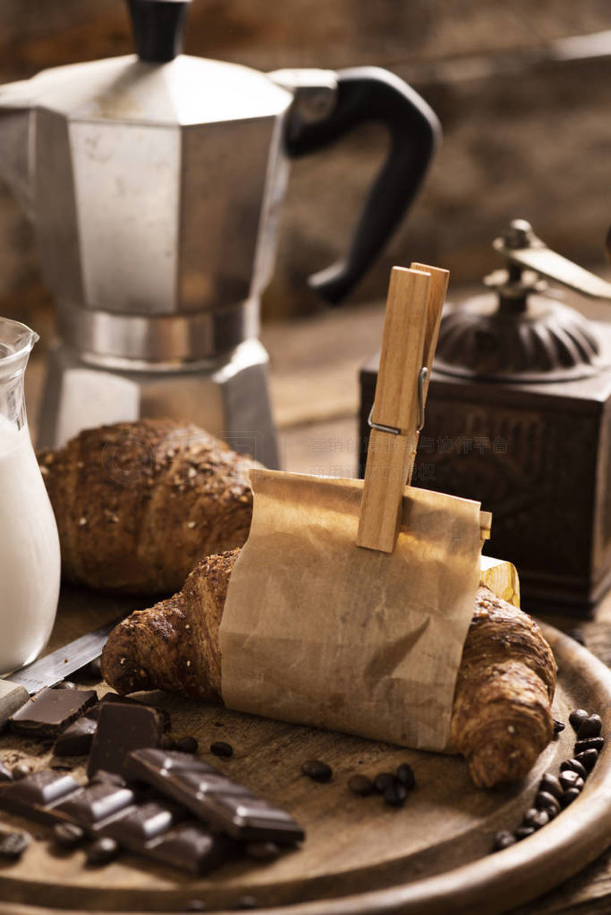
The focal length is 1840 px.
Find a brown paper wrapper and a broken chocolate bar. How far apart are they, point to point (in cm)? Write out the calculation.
Brown paper wrapper: at (349, 610), depth ~ 50.1 cm
Broken chocolate bar: at (212, 797), depth ~ 45.3 cm
Difference in the image plane ~ 5.5 cm
Depth difference = 50.1 - 45.3 = 4.8 cm
Straight-line distance = sqrt(difference in the image plane**2 + depth difference**2) = sqrt(5.5**2 + 4.8**2) = 7.3 cm
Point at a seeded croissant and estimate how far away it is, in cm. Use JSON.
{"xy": [478, 700], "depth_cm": 48.2}
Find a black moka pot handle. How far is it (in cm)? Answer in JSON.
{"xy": [393, 173], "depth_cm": 70.8}
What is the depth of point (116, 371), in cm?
65.4
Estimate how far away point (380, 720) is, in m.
0.50
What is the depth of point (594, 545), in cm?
60.6
